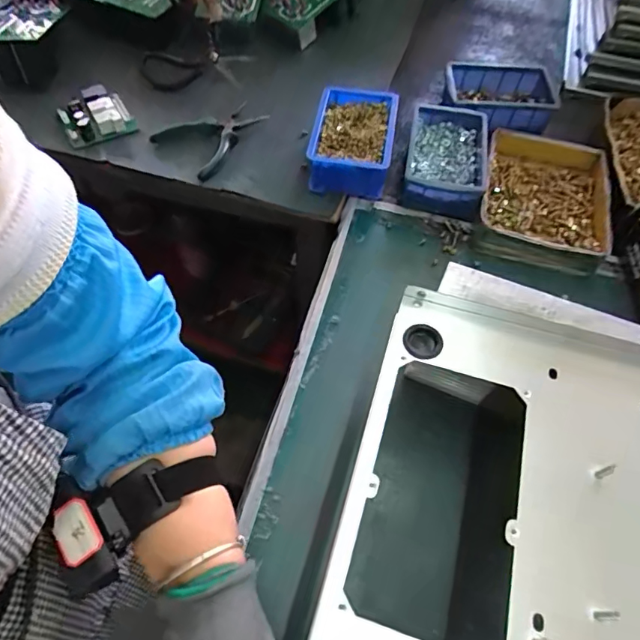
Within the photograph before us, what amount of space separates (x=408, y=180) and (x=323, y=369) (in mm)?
249

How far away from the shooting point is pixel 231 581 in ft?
0.964

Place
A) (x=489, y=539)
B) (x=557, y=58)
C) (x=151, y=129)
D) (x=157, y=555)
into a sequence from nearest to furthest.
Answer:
(x=157, y=555) → (x=489, y=539) → (x=151, y=129) → (x=557, y=58)

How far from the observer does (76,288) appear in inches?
10.33

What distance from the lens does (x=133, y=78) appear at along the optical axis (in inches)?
27.73

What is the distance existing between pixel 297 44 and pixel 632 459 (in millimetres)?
737

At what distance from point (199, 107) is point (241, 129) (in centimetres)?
10.5

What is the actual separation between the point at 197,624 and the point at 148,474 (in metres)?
0.092

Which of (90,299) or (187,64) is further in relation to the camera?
(187,64)

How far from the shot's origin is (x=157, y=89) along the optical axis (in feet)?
2.318

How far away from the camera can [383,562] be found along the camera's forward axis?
0.397 metres

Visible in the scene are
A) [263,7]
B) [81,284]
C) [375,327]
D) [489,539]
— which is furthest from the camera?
[263,7]

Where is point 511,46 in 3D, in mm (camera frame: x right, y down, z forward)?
(332, -476, 837)

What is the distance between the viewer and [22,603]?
290 mm

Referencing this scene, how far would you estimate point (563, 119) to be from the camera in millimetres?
689

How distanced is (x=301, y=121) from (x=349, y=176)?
0.134m

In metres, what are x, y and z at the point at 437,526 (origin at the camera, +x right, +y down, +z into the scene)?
(0.101, 0.178, 0.417)

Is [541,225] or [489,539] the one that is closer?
[489,539]

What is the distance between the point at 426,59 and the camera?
2.861 ft

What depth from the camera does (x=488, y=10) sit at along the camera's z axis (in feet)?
2.822

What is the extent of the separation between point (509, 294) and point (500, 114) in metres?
0.388

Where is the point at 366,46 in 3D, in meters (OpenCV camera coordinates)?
(0.096, -0.562, 0.989)

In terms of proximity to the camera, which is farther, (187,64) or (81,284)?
(187,64)
